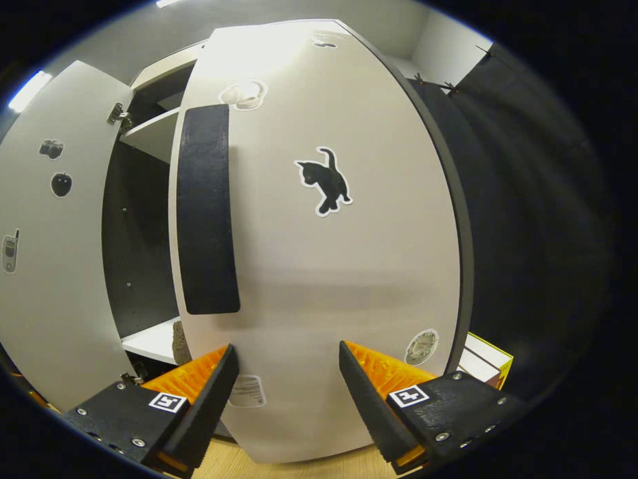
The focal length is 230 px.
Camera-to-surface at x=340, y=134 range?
17 centimeters
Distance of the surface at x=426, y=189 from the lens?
18 centimeters
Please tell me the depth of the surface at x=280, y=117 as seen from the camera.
16 centimeters
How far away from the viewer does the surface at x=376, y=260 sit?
17 centimeters
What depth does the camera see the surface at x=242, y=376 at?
14 centimeters
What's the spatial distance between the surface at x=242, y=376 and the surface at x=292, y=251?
13 centimeters
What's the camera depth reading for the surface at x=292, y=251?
16 centimeters
